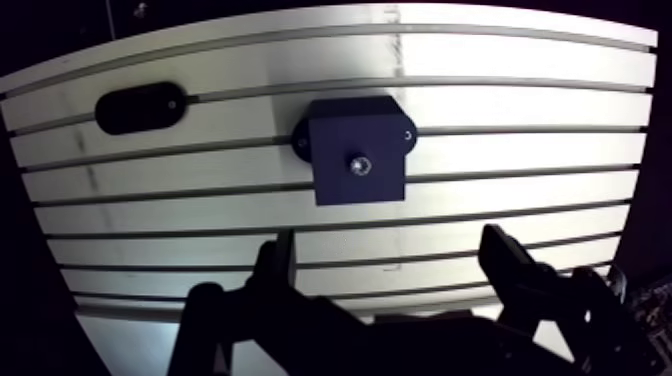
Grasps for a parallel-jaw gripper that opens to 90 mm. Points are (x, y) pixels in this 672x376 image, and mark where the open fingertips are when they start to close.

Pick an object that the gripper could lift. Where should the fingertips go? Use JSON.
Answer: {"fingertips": [[134, 76], [146, 138]]}

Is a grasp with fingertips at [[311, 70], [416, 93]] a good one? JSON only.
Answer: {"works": false, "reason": "slips"}

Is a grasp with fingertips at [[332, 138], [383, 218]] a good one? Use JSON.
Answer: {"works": false, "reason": "finger_hits_object"}

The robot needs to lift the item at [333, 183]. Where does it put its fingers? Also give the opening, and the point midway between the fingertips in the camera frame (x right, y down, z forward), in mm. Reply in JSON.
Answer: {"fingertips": [[304, 154], [410, 148]], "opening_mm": 90, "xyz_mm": [30, -34, 320]}

